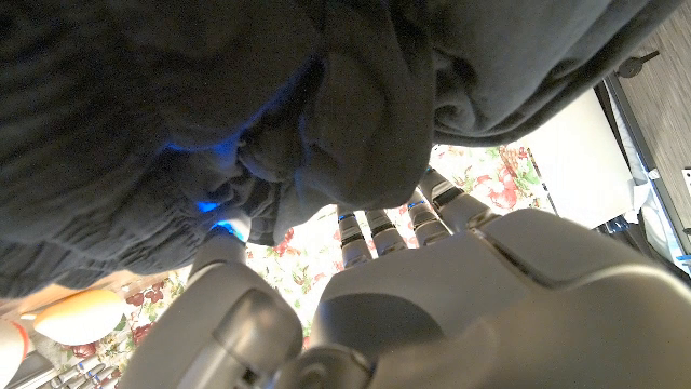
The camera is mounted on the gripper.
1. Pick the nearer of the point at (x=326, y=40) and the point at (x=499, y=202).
The point at (x=326, y=40)
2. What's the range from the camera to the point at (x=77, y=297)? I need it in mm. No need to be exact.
Approx. 346 mm
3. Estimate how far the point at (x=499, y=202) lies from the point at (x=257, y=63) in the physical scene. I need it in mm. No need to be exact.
Approx. 838 mm
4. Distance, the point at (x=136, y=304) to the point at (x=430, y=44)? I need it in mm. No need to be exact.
Approx. 1116 mm
